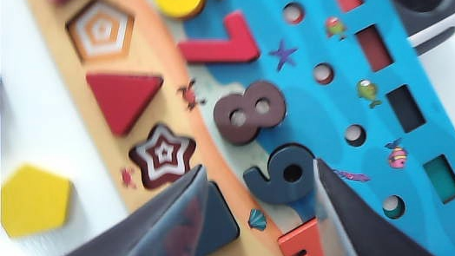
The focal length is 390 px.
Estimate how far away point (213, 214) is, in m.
0.201
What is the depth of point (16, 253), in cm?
20.5
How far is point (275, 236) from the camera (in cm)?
21.2
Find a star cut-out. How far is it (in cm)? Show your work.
Position in the image: (162, 156)
Opposite edges: (141, 178), (183, 136)
Apparent size = sqrt((183 - 141)**2 + (178 - 136)**2) = 59 px
Real size ~ 3.1 cm
Depth = focal length * real size / apparent size = 390 * 3.1 / 59 = 20.5 cm
